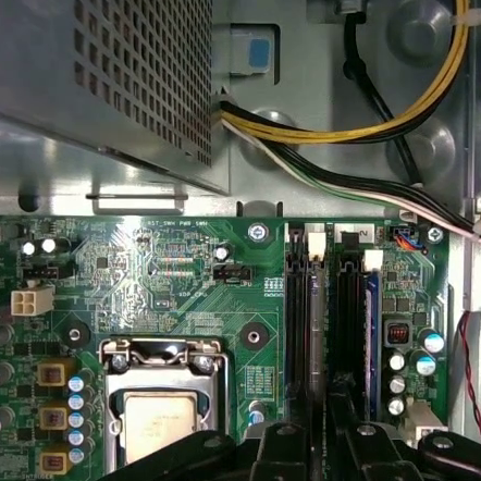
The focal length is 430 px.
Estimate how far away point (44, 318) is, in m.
0.179
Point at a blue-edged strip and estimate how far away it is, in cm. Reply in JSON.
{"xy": [372, 324], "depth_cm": 16.2}
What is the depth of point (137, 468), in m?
0.085
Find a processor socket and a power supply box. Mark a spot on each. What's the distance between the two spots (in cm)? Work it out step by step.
Processor socket: at (161, 411), depth ≈ 17.4 cm
Power supply box: at (85, 63), depth ≈ 5.8 cm
Offset across the image ≈ 9.9 cm
Depth offset = 17.4 - 5.8 = 11.6 cm
Total distance = √(offset across the image² + depth offset²) = √(9.9² + 11.6²) = 15.3 cm
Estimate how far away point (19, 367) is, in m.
0.180
